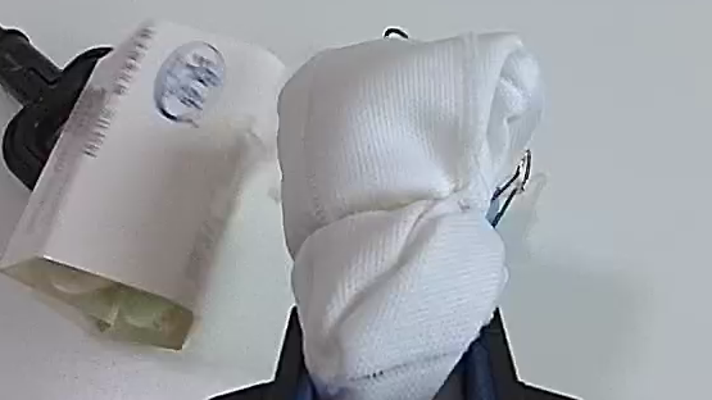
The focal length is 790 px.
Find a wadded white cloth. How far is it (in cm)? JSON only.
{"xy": [398, 137], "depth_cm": 12.1}
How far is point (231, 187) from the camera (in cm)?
16.8
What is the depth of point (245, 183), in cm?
17.0
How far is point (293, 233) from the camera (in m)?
0.12
